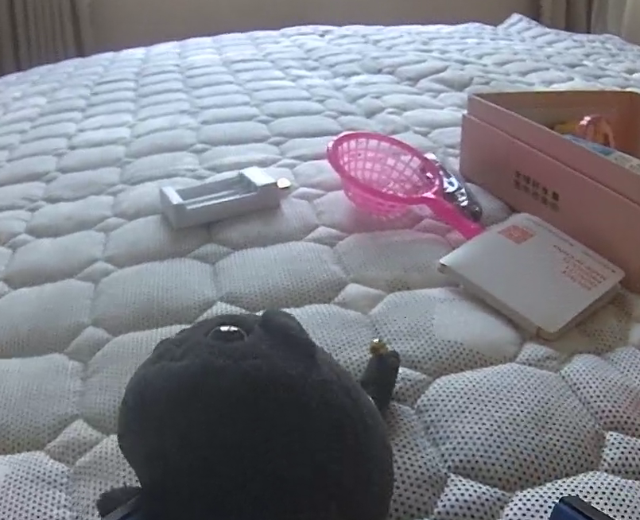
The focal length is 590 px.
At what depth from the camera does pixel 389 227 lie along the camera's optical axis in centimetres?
38.0

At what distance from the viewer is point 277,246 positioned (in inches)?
14.29

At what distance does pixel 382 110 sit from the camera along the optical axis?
0.642 metres

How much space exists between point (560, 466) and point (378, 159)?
0.868 feet

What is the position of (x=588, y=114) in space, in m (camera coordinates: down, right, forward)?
(-0.136, 0.232, 0.478)

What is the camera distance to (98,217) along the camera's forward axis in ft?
1.380

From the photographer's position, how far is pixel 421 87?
74.1 cm

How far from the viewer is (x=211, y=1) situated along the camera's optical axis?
6.435ft

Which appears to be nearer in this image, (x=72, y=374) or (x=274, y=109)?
(x=72, y=374)

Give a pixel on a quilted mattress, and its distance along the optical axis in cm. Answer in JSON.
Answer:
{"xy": [276, 149], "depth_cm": 52.8}

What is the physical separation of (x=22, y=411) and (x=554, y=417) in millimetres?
234

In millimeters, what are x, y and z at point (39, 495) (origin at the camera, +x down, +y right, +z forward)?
(86, -109, 197)

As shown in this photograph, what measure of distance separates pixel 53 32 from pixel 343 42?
1213 mm

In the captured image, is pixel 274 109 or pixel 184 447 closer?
pixel 184 447

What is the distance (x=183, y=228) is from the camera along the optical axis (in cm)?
39.0

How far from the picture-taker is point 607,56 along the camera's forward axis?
42.49 inches

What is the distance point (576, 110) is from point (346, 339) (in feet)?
1.094

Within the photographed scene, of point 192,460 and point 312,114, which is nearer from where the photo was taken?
point 192,460
